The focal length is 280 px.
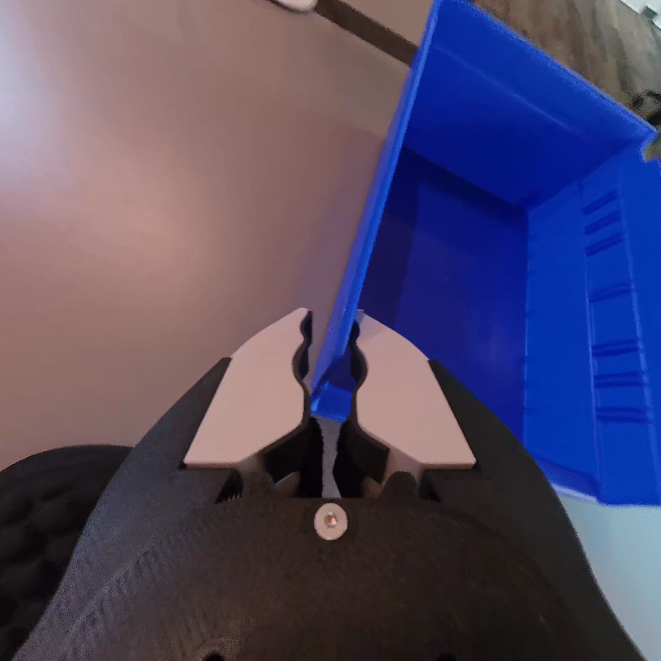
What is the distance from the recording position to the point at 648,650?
21.0 cm

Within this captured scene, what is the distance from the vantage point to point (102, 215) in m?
0.185

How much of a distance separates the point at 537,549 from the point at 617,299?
0.799 ft

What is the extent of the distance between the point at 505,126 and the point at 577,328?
188 mm

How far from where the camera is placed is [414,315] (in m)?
0.234

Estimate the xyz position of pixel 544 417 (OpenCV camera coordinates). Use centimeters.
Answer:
(17.1, 6.9, 22.2)

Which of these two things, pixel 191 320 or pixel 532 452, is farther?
pixel 532 452

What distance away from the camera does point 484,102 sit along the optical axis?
9.35 inches

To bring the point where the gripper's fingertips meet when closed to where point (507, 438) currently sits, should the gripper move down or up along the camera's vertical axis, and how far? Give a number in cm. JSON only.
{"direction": "down", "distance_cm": 3.5}

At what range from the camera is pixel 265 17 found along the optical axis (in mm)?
281

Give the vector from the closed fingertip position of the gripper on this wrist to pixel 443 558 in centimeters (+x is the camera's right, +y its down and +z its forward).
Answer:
(2.0, 4.6, -9.9)

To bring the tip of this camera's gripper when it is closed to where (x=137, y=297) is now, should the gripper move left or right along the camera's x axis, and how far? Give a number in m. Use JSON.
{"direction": "left", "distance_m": 0.122}

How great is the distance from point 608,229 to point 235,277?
0.304 metres

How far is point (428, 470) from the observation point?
0.206ft

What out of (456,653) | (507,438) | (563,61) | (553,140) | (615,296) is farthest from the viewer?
(563,61)

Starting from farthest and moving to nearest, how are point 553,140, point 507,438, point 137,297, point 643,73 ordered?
point 643,73 > point 553,140 > point 137,297 > point 507,438

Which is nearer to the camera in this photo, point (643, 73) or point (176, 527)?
point (176, 527)

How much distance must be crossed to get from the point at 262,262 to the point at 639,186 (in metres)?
0.305

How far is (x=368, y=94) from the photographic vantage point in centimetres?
29.5

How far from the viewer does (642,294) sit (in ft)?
0.638

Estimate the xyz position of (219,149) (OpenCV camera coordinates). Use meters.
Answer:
(-0.090, -0.146, 0.224)

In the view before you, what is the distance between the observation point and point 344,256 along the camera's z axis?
0.231 metres

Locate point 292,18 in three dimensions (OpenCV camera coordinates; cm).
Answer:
(-4.0, -32.9, 29.2)

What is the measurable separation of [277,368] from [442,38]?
0.278 m

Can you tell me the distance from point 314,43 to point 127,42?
17.6 centimetres

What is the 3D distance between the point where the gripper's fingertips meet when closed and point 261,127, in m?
0.204
